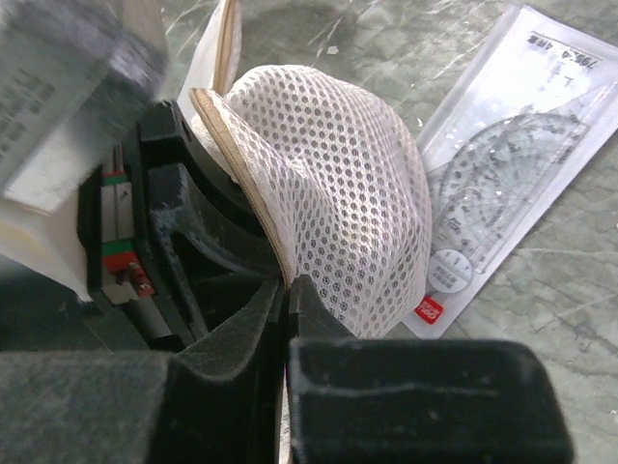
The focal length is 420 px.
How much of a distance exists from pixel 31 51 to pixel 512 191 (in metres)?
0.216

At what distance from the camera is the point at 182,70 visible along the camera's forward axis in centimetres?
36.9

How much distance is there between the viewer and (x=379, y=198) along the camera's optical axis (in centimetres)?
18.2

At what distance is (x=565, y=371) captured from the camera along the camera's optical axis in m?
0.203

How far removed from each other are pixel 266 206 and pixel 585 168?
165 mm

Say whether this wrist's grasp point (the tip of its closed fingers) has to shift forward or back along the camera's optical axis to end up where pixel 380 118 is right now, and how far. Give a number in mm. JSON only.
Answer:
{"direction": "forward", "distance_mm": 59}

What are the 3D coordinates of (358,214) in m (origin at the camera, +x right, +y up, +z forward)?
(0.021, 0.008, 0.176)

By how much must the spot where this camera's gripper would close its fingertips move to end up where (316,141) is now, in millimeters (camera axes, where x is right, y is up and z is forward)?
(9, 57, 32)

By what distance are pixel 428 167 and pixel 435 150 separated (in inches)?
0.42

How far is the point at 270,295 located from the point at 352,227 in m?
0.065

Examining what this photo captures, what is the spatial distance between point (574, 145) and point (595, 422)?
0.133 metres

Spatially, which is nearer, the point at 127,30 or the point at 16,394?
the point at 16,394

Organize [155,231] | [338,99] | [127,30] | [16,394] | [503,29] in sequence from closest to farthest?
[16,394]
[127,30]
[155,231]
[338,99]
[503,29]

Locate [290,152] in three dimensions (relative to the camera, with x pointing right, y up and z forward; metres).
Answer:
(-0.008, 0.034, 0.178)

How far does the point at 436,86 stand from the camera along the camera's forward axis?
24.7 centimetres

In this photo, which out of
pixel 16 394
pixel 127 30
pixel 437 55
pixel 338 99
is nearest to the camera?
pixel 16 394

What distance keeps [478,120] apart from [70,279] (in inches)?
8.37

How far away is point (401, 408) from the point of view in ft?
0.101

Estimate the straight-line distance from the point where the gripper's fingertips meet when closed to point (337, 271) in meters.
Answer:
0.024

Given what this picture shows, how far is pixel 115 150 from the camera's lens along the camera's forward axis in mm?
122

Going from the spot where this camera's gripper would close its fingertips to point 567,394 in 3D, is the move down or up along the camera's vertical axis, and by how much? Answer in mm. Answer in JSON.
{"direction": "down", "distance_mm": 61}

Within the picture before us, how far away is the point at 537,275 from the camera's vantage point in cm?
21.3

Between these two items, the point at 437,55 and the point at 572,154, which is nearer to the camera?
the point at 572,154

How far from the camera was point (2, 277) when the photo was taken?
0.400ft

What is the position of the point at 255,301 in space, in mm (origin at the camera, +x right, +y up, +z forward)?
(-15, -19, 114)

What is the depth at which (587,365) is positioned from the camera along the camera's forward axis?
199 mm

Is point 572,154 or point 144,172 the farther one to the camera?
point 572,154
